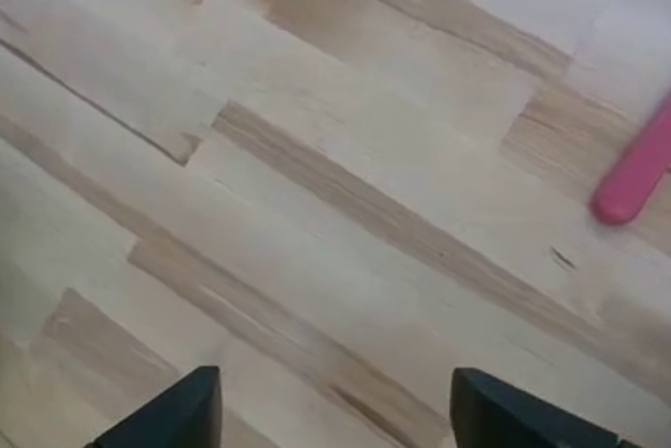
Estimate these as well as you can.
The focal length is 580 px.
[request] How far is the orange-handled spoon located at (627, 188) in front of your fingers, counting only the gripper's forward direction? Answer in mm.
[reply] 164 mm
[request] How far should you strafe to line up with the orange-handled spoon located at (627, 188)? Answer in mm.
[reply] Right 137 mm
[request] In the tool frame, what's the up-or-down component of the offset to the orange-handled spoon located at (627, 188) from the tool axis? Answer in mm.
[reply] Up 10 mm
